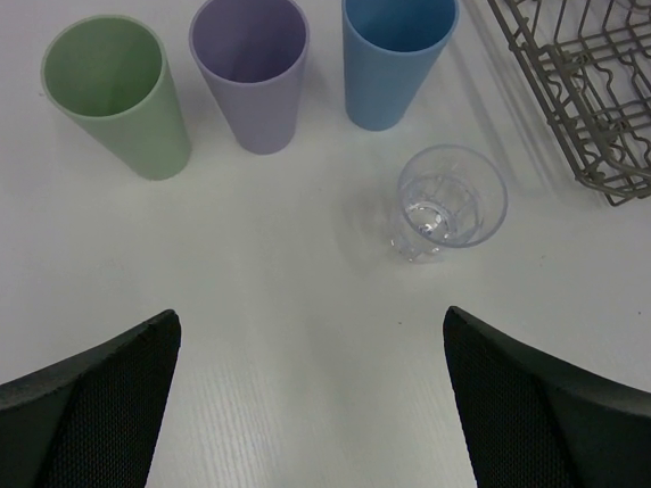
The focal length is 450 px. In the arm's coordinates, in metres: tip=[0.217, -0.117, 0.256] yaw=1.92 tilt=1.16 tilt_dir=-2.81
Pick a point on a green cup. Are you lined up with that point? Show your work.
Green cup: pixel (105, 69)
Spot straight below the gripper: (304, 362)
Offset right in the image ≈ -0.161 m
Offset up in the image ≈ 0.226 m
Image right, in the arm's axes = (cos(yaw), sin(yaw)) = (cos(1.92), sin(1.92)) = (-0.342, 0.940)
Image up, in the arm's axes = (-sin(yaw), cos(yaw)) = (-0.940, -0.342)
Move = offset right · image right + offset up · image up = -0.161 · (-0.342, 0.940) + 0.226 · (-0.940, -0.342) = (-0.157, -0.229) m
New position = tip + move = (0.217, -0.117) + (-0.157, -0.229) = (0.060, -0.346) m
Length of the move = √((-0.157)² + (-0.229)²) = 0.278 m
Lined up (within 0.02 m)? 0.278 ≥ 0.02, so no
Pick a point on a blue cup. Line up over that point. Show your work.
Blue cup: pixel (398, 27)
Spot straight below the gripper: (304, 362)
Offset right in the image ≈ 0.083 m
Offset up in the image ≈ 0.281 m
Image right, in the arm's axes = (cos(yaw), sin(yaw)) = (cos(1.92), sin(1.92)) = (-0.342, 0.940)
Image up, in the arm's axes = (-sin(yaw), cos(yaw)) = (-0.940, -0.342)
Move = offset right · image right + offset up · image up = 0.083 · (-0.342, 0.940) + 0.281 · (-0.940, -0.342) = (-0.293, -0.018) m
New position = tip + move = (0.217, -0.117) + (-0.293, -0.018) = (-0.076, -0.135) m
Length of the move = √((-0.293)² + (-0.018)²) = 0.294 m
Lined up before the move (within 0.02 m)? 0.294 ≥ 0.02, so no
